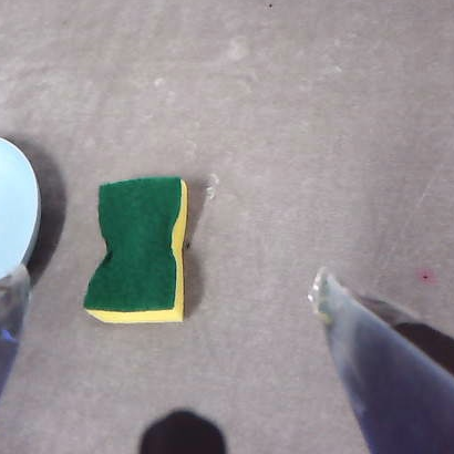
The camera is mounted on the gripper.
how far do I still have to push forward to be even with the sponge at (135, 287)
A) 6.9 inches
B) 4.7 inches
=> A)
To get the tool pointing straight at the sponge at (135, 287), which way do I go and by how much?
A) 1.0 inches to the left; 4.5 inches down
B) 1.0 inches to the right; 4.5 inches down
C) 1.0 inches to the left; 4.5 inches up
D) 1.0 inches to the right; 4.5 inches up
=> A)
